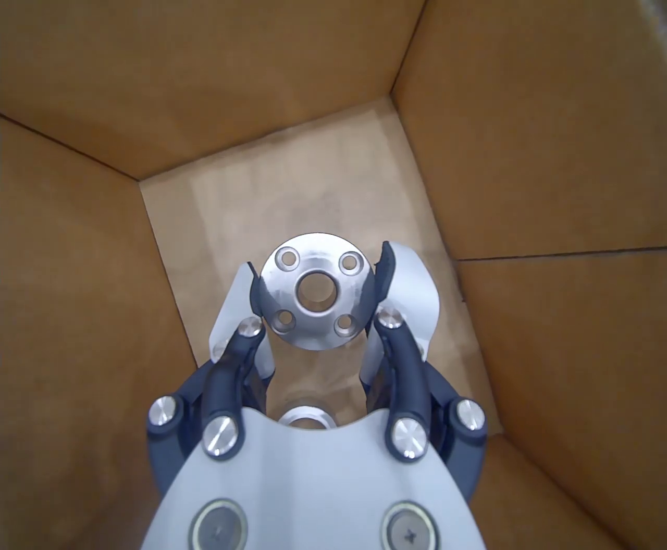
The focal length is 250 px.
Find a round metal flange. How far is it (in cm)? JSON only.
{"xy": [325, 323], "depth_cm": 11.5}
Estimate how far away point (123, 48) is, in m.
0.09
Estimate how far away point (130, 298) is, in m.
0.15
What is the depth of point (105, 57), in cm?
8.8
